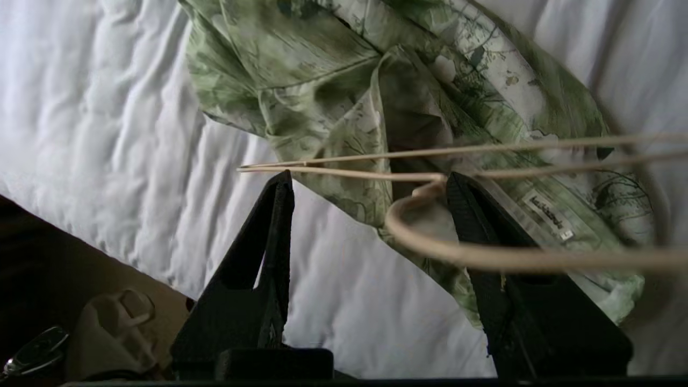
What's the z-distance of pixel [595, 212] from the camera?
Approximately 31.1 centimetres.

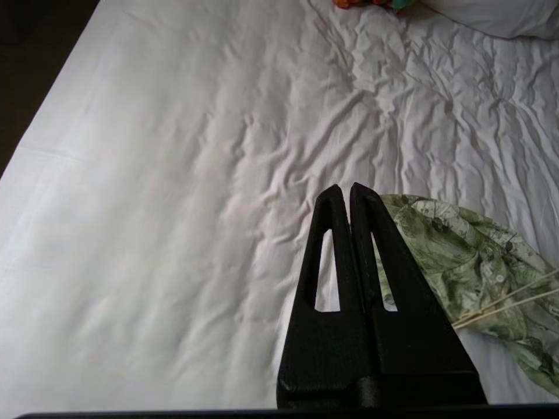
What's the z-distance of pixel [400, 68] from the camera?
Approximately 81.5 centimetres.

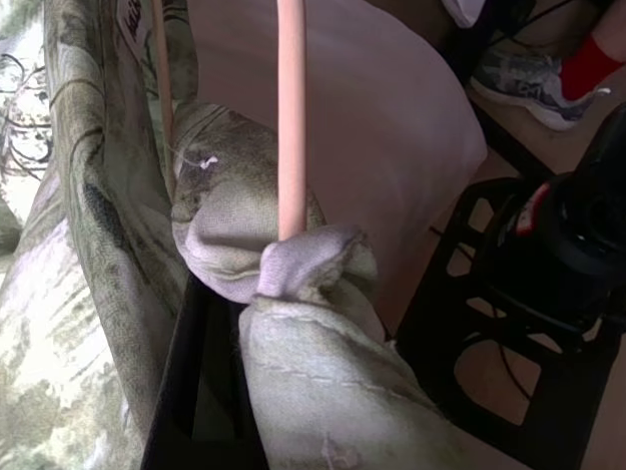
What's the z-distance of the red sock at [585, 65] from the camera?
Approximately 144.8 centimetres.

